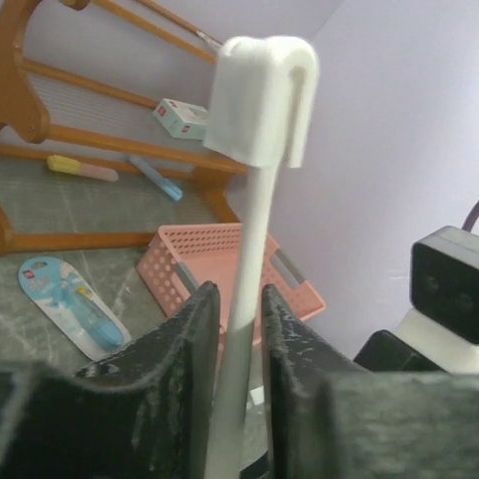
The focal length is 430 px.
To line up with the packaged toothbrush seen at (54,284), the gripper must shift left.
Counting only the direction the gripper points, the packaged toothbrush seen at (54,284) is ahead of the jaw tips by 0.201 meters.
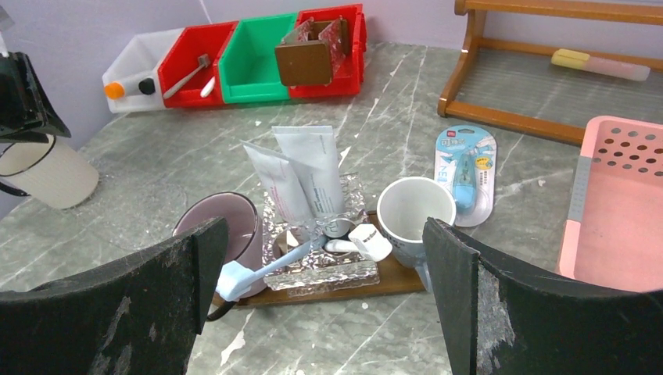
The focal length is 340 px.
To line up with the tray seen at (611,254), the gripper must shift right.
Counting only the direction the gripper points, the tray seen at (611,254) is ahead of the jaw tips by 0.093 meters.
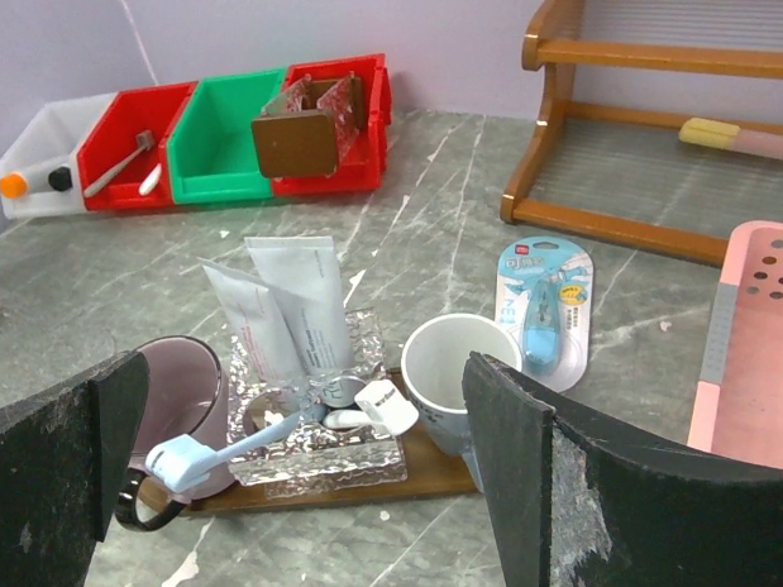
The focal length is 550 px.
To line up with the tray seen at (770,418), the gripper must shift right.
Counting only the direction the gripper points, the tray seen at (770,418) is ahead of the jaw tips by 0.096 meters.
